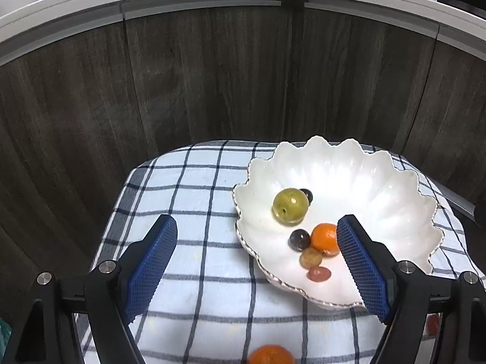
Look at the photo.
By my estimate, the yellowish grape at pixel (x=310, y=257) is 27.0 cm from the camera.
Edge to edge, the green round fruit at pixel (x=291, y=204) spans 4.8 cm.
Measured point to point, the blue-and-white checked cloth at pixel (x=188, y=184) and the white bowl at pixel (x=380, y=184) are 31.9 cm apart.
